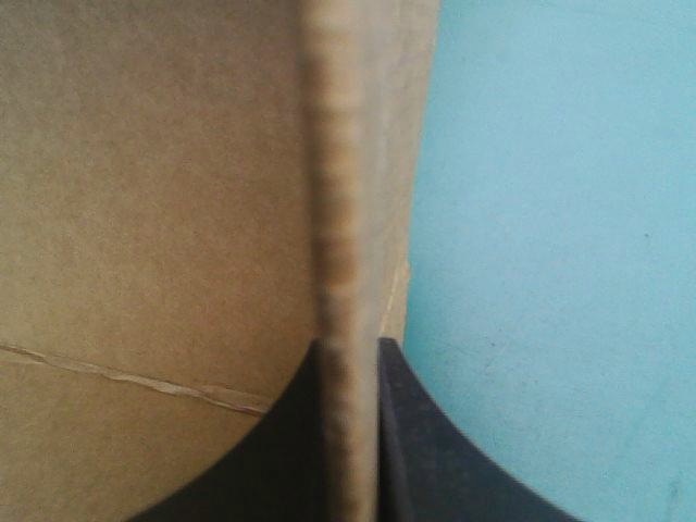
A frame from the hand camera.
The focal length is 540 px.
depth at the surface at [290, 184] (centimetres): 18.4
which nearer the surface at [269, 415] or the surface at [21, 183]: surface at [269, 415]
viewer distance to the surface at [236, 291] (centimetres): 19.5
real distance the surface at [290, 184] to the surface at [236, 291] (centimetres): 4.5
